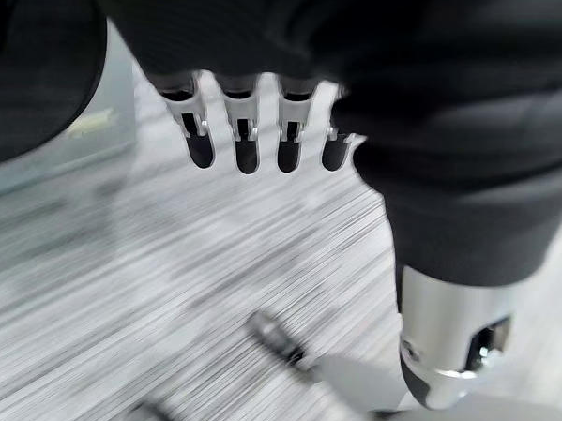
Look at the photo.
Can you tell if pixel column 459, row 182 is closer to the camera than pixel column 113, row 231? Yes or no?
yes

Can you tell if pixel column 452, row 394 is closer to the camera than pixel column 328, row 248? Yes or no?
yes

Can you tell if pixel column 96, row 277 is closer to the camera than pixel column 506, row 217? Yes or no?
no

What's the z-distance of pixel column 174, row 329 from the camera?
Somewhere near 52.6 centimeters.

Now find how far pixel column 452, row 394 is from pixel column 459, row 182.
20.0 centimeters

